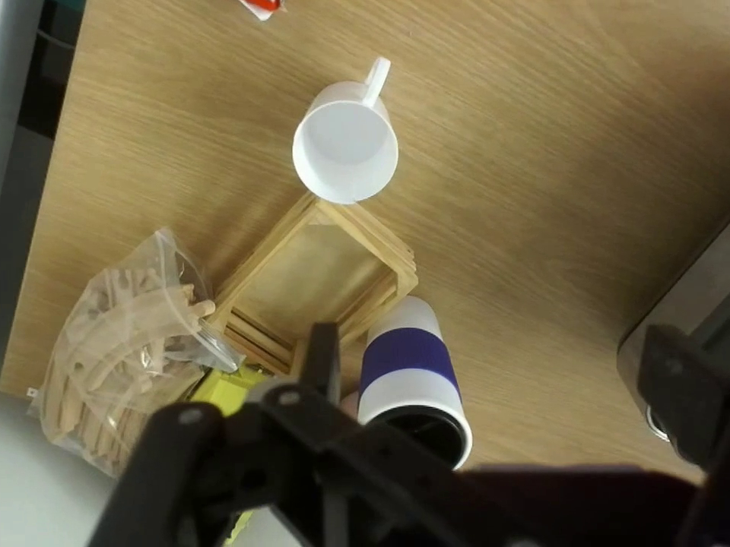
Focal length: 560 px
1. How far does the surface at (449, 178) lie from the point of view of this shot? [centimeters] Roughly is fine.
47 centimeters.
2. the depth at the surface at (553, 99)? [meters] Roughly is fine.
0.44 meters.
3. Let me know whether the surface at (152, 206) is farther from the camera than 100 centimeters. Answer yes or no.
No.
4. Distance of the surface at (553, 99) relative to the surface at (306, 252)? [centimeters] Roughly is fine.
24 centimeters.
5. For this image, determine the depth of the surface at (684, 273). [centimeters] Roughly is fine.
47 centimeters.
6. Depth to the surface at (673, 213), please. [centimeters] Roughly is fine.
48 centimeters.
